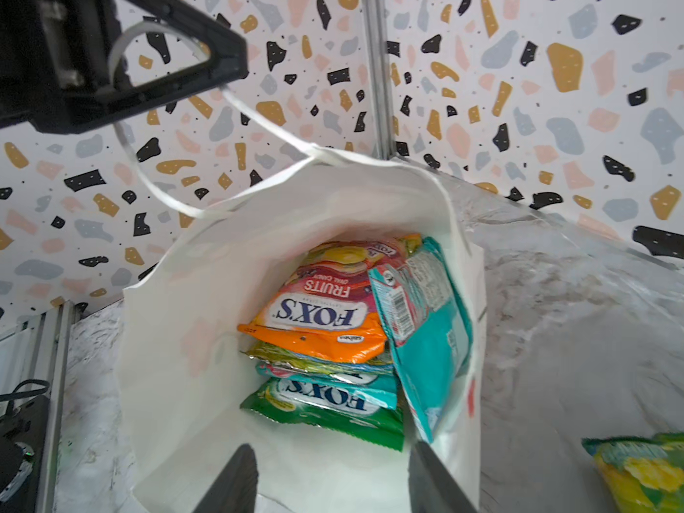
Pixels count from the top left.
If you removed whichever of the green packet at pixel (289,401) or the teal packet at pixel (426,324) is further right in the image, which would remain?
the green packet
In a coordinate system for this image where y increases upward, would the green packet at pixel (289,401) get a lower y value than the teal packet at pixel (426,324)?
yes
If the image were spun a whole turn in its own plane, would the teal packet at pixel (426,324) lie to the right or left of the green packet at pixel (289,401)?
right
